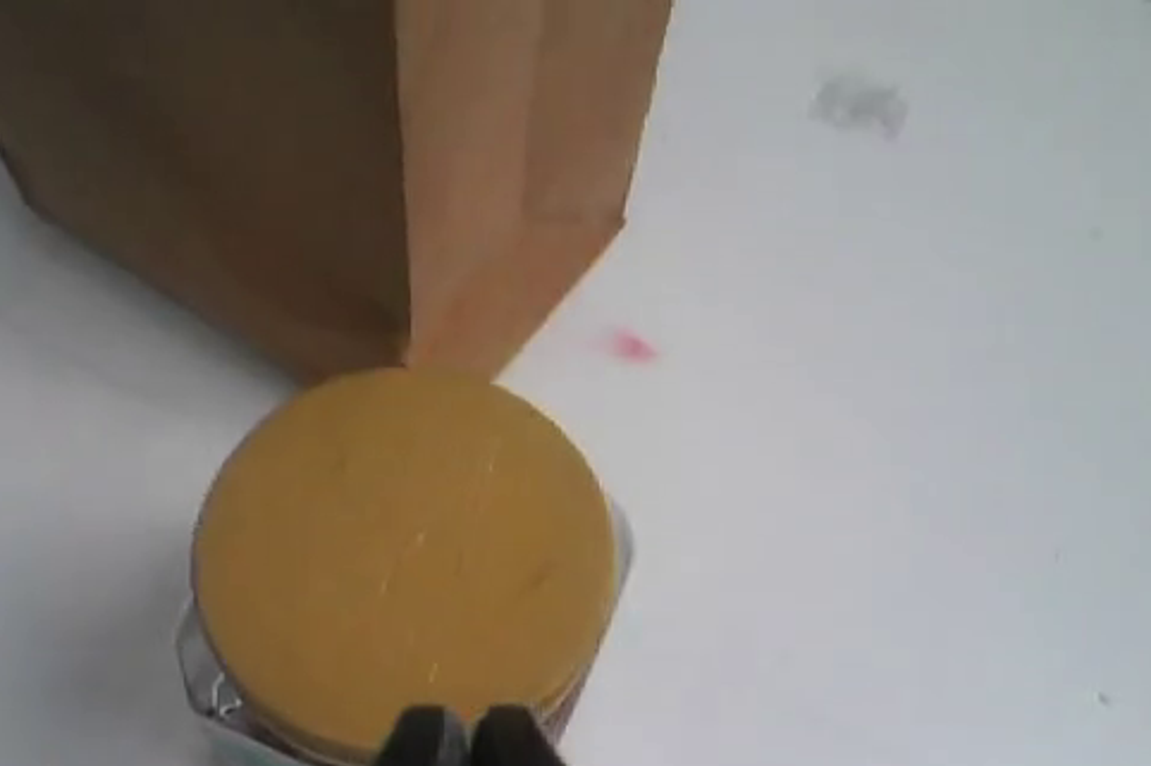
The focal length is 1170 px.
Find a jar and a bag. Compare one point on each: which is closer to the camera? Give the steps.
Jar: at (407, 542), depth ≈ 25.7 cm
Bag: at (364, 180), depth ≈ 30.7 cm
Comparison: 25.7 < 30.7
Closer: jar
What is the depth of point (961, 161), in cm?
50.2
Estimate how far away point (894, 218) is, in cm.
49.0
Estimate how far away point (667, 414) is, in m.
0.45
